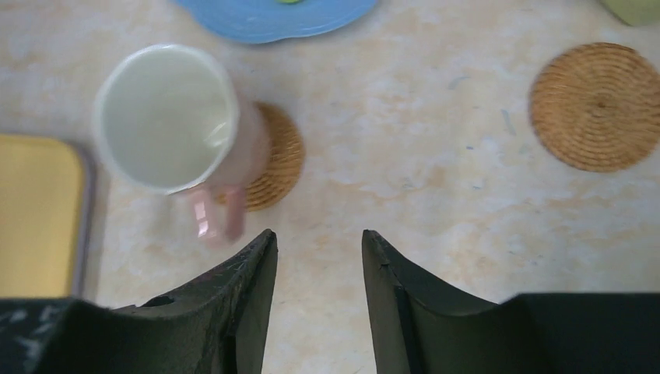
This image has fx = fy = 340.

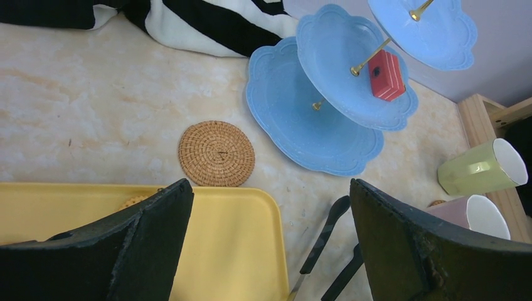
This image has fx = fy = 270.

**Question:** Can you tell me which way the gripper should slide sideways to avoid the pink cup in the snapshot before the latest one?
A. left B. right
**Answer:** B

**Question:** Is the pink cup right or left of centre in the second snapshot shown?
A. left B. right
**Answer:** B

